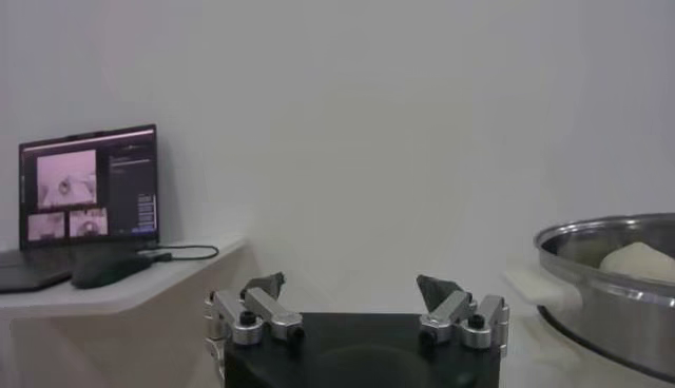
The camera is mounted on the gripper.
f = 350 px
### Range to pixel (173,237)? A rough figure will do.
The camera is 0.76 meters from pixel (173,237).

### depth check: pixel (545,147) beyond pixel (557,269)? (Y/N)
Y

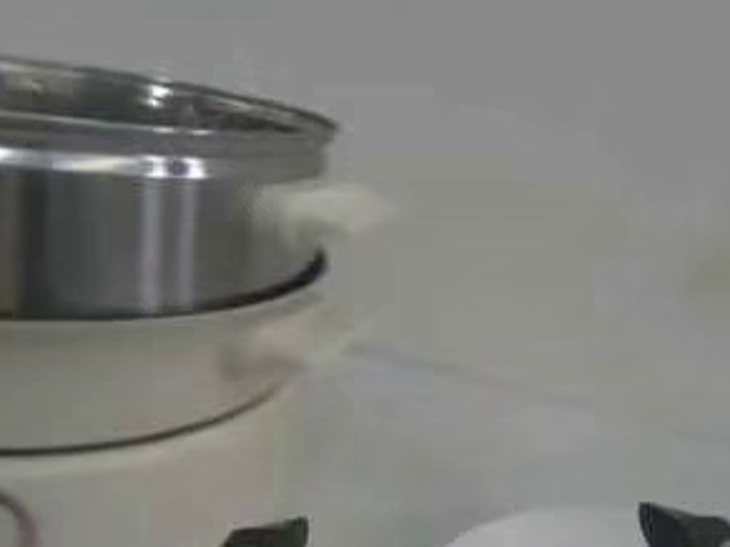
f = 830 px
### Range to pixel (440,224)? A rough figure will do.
The camera is 0.68 meters from pixel (440,224).

